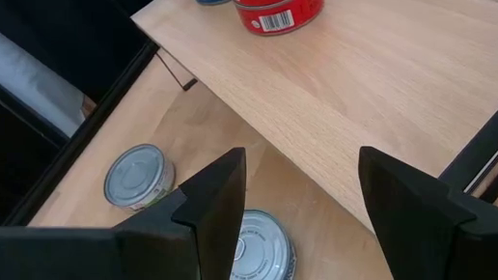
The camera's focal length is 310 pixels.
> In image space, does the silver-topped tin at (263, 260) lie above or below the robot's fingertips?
The silver-topped tin at (263, 260) appears below the robot's fingertips in the picture.
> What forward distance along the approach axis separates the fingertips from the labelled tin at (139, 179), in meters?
0.245 m from the fingertips.
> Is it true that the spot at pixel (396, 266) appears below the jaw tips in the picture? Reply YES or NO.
YES.
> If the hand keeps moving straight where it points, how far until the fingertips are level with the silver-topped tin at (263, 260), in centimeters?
13.1 cm or so.
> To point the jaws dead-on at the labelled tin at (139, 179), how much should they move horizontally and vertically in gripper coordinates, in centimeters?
Move the gripper 17.7 cm left and 16.4 cm down.
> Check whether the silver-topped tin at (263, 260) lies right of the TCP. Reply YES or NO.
NO
